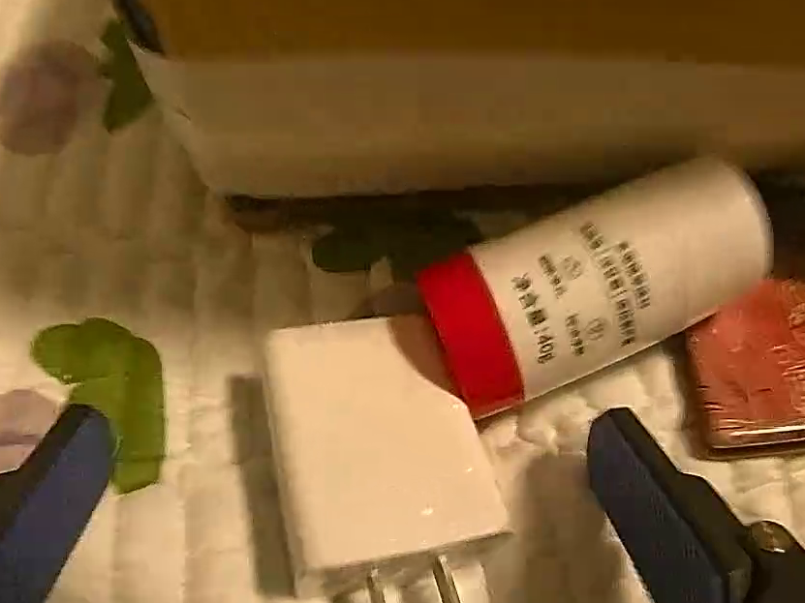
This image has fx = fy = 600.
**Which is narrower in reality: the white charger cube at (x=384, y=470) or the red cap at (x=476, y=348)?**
red cap

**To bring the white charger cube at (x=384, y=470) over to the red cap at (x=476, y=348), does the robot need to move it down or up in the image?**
up

